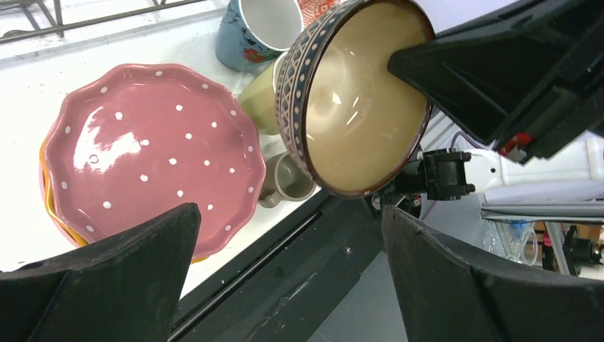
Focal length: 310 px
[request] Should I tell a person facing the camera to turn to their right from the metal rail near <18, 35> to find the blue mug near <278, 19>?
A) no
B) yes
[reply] A)
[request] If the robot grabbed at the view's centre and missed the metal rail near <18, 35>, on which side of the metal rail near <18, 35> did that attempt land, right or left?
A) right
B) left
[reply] A)
